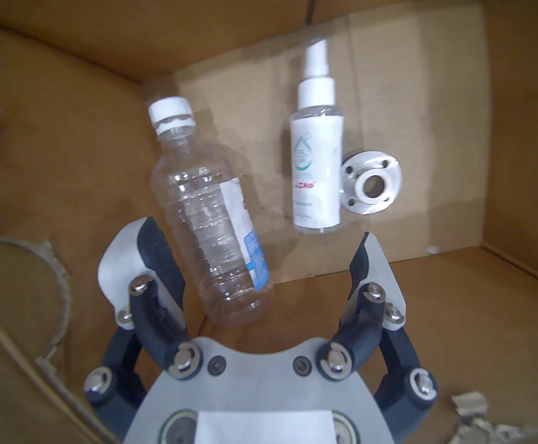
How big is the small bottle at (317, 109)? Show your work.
Physical size ≈ 14.4 cm
Edge pixels: (317, 41), (317, 233)
Apparent size = 233 - 41 = 192 px
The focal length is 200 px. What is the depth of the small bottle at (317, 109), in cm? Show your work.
Distance = focal length × physical size / apparent size = 200 × 14.4 / 192 = 15.0 cm
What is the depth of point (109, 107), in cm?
13.9
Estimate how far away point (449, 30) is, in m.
0.138
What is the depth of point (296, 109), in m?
0.169
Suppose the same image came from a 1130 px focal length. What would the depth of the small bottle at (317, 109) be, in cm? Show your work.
Distance = focal length × physical size / apparent size = 1130 × 14.4 / 192 = 84.8 cm
